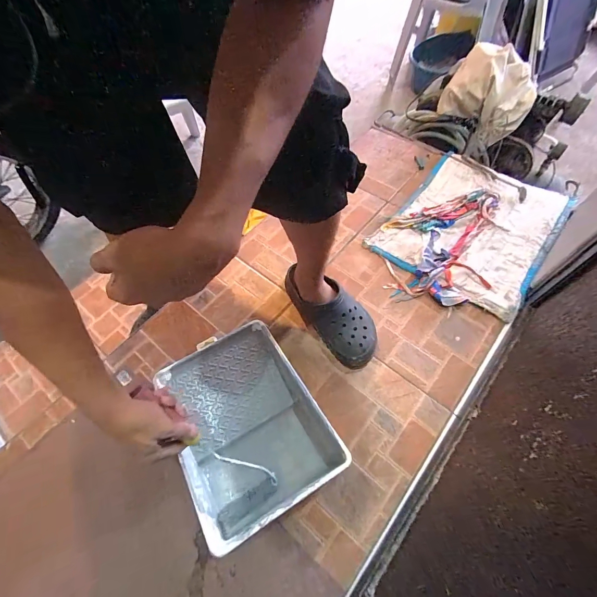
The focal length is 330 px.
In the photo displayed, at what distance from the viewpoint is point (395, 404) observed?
2.132 feet

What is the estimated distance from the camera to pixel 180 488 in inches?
23.27

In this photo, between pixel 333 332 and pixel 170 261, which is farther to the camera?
pixel 333 332

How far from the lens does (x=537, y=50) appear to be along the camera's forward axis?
1.70 metres

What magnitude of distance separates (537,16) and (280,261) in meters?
1.96

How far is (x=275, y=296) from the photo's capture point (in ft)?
2.56

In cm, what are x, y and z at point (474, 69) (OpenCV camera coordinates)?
(50.7, -65.9, 94.0)

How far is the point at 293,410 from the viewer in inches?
24.96

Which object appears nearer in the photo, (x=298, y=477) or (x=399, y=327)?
(x=298, y=477)

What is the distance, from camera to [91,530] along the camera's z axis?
55.4 cm

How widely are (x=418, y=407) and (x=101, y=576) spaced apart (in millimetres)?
605

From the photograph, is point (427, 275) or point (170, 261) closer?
point (170, 261)

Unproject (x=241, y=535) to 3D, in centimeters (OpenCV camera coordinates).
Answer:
(-8.8, 36.5, 50.4)

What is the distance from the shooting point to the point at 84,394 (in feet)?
1.19

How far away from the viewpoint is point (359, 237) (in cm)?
86.2

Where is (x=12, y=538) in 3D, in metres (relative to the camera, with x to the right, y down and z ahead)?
(-0.480, 0.402, 0.548)

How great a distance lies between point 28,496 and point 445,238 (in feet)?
3.39

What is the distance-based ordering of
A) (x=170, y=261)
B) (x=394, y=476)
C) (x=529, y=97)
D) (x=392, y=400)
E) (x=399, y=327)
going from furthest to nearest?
1. (x=529, y=97)
2. (x=399, y=327)
3. (x=392, y=400)
4. (x=394, y=476)
5. (x=170, y=261)

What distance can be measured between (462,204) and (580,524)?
2.370ft

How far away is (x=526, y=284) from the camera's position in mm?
762

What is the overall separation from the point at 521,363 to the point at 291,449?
0.43 meters

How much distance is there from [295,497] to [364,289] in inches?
17.84

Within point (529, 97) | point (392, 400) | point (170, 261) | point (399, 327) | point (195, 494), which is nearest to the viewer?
point (170, 261)
